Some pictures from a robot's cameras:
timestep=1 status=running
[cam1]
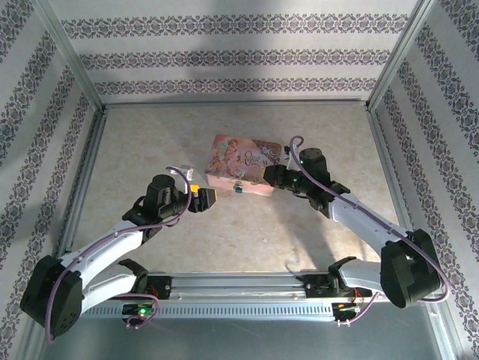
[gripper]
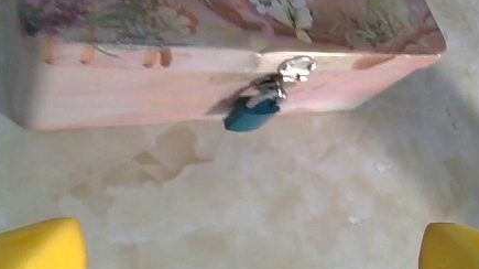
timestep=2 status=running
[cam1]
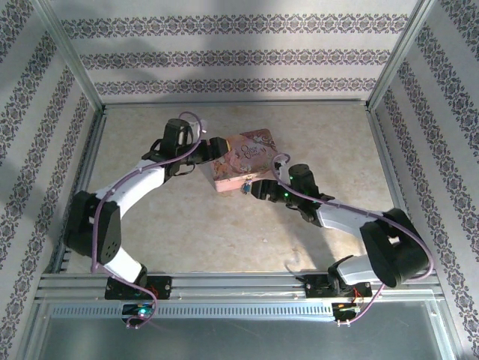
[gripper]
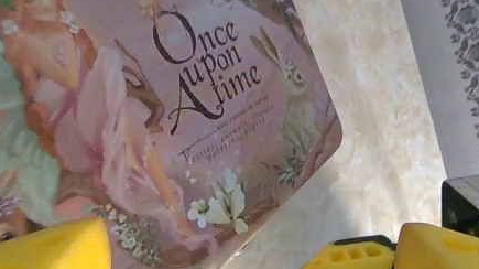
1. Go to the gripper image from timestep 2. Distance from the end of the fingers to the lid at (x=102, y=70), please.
0.115 m
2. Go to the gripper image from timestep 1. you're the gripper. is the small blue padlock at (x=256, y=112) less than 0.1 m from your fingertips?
Nope
